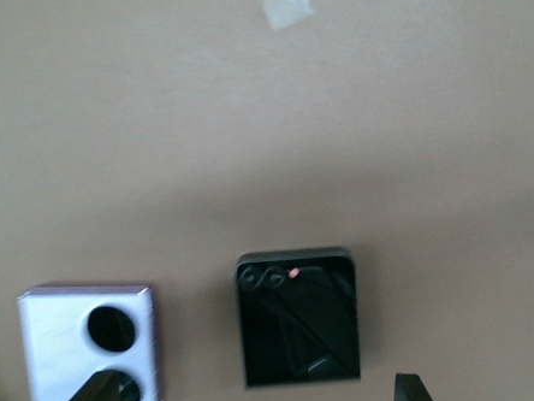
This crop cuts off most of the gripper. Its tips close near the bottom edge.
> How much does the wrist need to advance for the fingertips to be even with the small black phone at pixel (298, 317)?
10.4 cm.
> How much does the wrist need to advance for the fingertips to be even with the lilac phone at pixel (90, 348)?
11.1 cm.
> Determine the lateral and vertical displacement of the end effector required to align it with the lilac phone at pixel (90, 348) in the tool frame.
Left by 10.8 cm, down by 3.2 cm.
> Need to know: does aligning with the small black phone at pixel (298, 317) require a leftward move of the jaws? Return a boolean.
False
